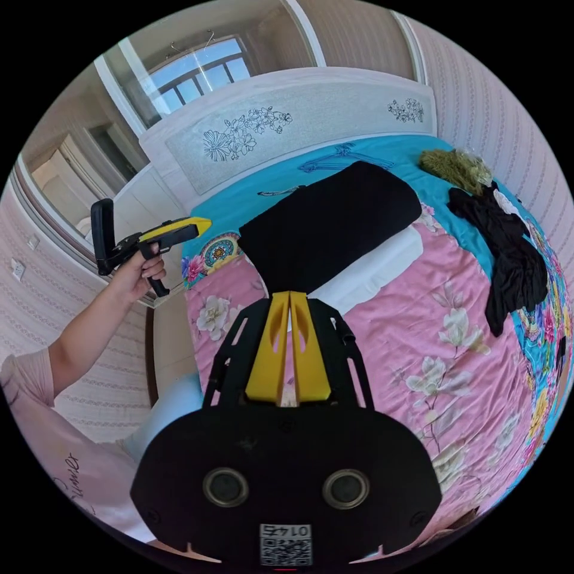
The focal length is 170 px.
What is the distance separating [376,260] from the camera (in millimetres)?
250

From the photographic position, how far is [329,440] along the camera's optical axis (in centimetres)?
3.8

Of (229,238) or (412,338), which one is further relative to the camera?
(229,238)

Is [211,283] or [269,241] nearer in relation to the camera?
[269,241]

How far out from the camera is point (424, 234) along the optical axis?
0.349 meters

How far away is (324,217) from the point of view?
0.872ft

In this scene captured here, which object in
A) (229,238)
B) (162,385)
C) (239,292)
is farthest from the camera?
(162,385)

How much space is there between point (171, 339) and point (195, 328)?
0.961 m

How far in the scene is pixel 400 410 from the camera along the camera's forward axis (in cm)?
22.4

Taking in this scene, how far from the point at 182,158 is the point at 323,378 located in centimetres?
89.9

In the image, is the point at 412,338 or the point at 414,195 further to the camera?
the point at 412,338

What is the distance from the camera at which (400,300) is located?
303 millimetres

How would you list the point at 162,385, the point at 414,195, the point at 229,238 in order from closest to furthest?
1. the point at 414,195
2. the point at 229,238
3. the point at 162,385

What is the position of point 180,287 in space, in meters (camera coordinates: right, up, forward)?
(-0.902, 0.036, 1.225)

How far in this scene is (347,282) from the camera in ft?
0.852

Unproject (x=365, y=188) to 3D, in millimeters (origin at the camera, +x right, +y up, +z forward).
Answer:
(136, 183, 243)

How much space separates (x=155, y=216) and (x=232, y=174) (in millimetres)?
538

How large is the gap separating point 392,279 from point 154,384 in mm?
1585

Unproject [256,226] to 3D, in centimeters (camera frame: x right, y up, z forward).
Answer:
(-6.6, 13.5, 32.7)

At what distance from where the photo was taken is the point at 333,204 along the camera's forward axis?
26.4 centimetres

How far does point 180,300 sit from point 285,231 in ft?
4.208

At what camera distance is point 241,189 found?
0.651 meters

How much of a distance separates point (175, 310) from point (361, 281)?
4.592 ft
